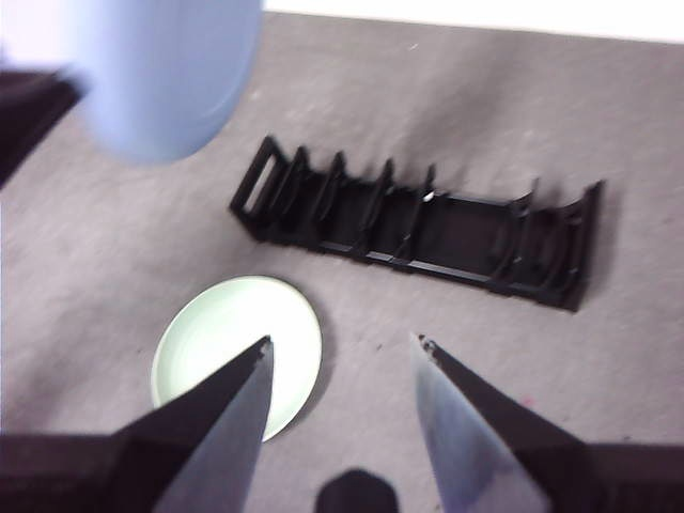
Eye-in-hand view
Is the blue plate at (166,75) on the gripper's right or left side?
The answer is left.
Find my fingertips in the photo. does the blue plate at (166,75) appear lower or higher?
In the photo, the blue plate at (166,75) appears higher than the fingertips.
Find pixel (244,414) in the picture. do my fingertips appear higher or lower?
The fingertips are higher in the picture.
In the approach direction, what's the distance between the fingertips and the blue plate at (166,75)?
About 0.134 m.
